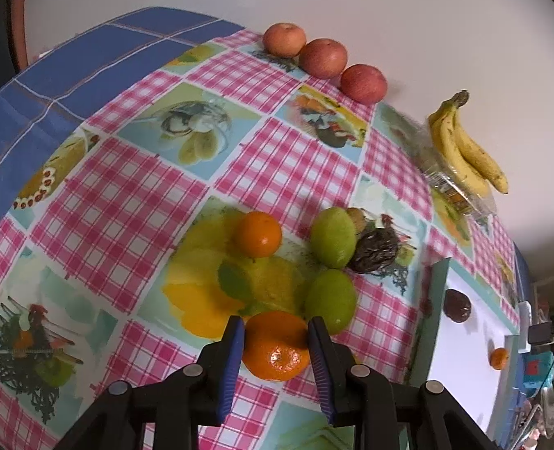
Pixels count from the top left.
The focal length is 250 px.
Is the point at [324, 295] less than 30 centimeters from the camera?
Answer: Yep.
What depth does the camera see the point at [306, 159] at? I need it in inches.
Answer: Roughly 9.9 inches.
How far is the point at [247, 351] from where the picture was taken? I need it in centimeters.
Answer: 10.8 centimeters from the camera.
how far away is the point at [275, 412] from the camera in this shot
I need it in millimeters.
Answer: The point at [275, 412] sits about 141 millimeters away.
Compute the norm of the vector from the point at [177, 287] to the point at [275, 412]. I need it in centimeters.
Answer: My estimate is 11.4 centimeters.
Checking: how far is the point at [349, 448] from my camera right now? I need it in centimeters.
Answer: I'd estimate 13.9 centimeters.
